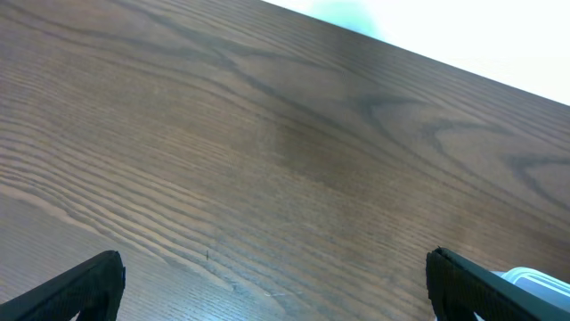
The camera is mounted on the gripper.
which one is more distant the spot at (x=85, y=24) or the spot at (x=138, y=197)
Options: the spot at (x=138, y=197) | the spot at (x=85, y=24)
the spot at (x=85, y=24)
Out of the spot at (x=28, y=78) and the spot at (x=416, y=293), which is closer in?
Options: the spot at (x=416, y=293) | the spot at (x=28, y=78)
the spot at (x=416, y=293)
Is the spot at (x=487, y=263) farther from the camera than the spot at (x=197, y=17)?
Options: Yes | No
No
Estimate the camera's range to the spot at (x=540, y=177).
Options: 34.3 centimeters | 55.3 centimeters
34.3 centimeters
